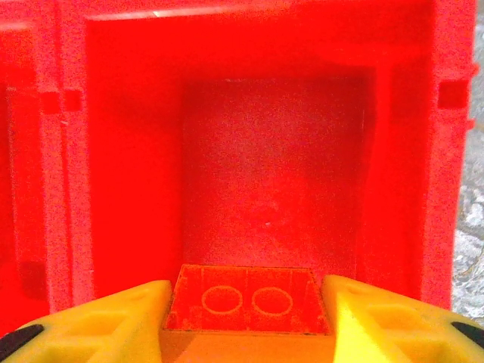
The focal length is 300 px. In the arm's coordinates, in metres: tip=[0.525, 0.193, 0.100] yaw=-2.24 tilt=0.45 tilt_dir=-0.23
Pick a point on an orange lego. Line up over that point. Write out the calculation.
Orange lego: at (247, 302)
Going straight down, the gripper lands at: (246, 293)
Offset right in the picture ≈ 0.000 m
Offset up in the picture ≈ -0.002 m
Picture right, in the arm's axes = (cos(yaw), sin(yaw)) = (cos(-2.24), sin(-2.24)) = (-0.620, -0.784)
Picture up, in the arm's axes = (-sin(yaw), cos(yaw)) = (0.784, -0.620)
Move = offset right · picture right + offset up · picture up = 0.000 · (-0.620, -0.784) + (-0.002) · (0.784, -0.620) = (-0.002, 0.001) m
Goal = tip + move = (0.525, 0.193) + (-0.002, 0.001) = (0.523, 0.194) m
Length of the move = √((-0.002)² + 0.001²) = 0.002 m
Already lined up (within 0.02 m)? 0.002 < 0.02, so yes
